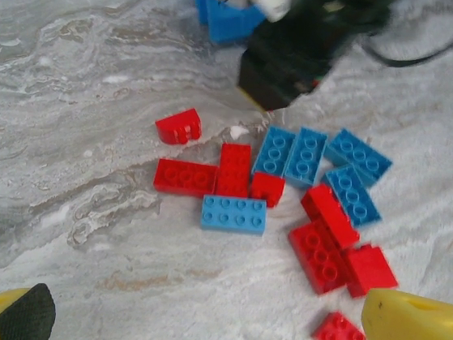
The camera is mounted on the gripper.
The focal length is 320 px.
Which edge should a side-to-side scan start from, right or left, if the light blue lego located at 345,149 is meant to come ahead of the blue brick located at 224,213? Right
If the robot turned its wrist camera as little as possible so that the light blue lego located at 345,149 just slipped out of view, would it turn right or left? Left
